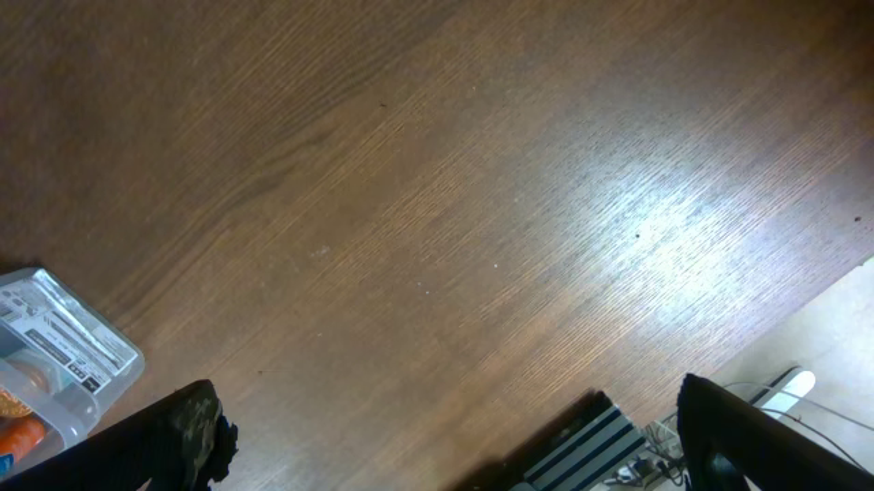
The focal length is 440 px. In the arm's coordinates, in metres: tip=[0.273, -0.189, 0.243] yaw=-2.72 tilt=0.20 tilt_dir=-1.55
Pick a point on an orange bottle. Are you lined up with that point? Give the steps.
Orange bottle: at (22, 434)
Going straight down, the gripper lands at: (408, 209)
Error right in the picture ≈ -0.313 m
Error up in the picture ≈ -0.182 m
Picture right, in the arm's axes = (cos(yaw), sin(yaw)) = (cos(-2.72), sin(-2.72)) = (-0.912, -0.409)
Picture up, in the arm's axes = (-sin(yaw), cos(yaw)) = (0.409, -0.912)
Move = error right × picture right + error up × picture up = -0.313 × (-0.912, -0.409) + (-0.182) × (0.409, -0.912) = (0.211, 0.294) m
New position = tip + move = (0.273, -0.189) + (0.211, 0.294) = (0.484, 0.105) m
Distance to move = √(0.211² + 0.294²) = 0.362 m
Lined up (within 0.02 m)? 0.362 ≥ 0.02, so no
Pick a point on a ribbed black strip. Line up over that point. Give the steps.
Ribbed black strip: at (587, 435)
Going straight down, the gripper lands at: (408, 209)
Error right in the picture ≈ 0.158 m
Error up in the picture ≈ -0.202 m
Picture right, in the arm's axes = (cos(yaw), sin(yaw)) = (cos(-2.72), sin(-2.72)) = (-0.912, -0.409)
Picture up, in the arm's axes = (-sin(yaw), cos(yaw)) = (0.409, -0.912)
Move = error right × picture right + error up × picture up = 0.158 × (-0.912, -0.409) + (-0.202) × (0.409, -0.912) = (-0.227, 0.120) m
New position = tip + move = (0.273, -0.189) + (-0.227, 0.120) = (0.046, -0.069) m
Distance to move = √((-0.227)² + 0.120²) = 0.257 m
Lined up before moving (within 0.02 m)? 0.257 ≥ 0.02, so no
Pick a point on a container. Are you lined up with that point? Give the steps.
Container: at (71, 362)
Going straight down, the gripper lands at: (408, 209)
Error right in the picture ≈ -0.224 m
Error up in the picture ≈ -0.091 m
Picture right, in the arm's axes = (cos(yaw), sin(yaw)) = (cos(-2.72), sin(-2.72)) = (-0.912, -0.409)
Picture up, in the arm's axes = (-sin(yaw), cos(yaw)) = (0.409, -0.912)
Move = error right × picture right + error up × picture up = -0.224 × (-0.912, -0.409) + (-0.091) × (0.409, -0.912) = (0.167, 0.175) m
New position = tip + move = (0.273, -0.189) + (0.167, 0.175) = (0.440, -0.014) m
Distance to move = √(0.167² + 0.175²) = 0.242 m
Lined up (within 0.02 m)? 0.242 ≥ 0.02, so no
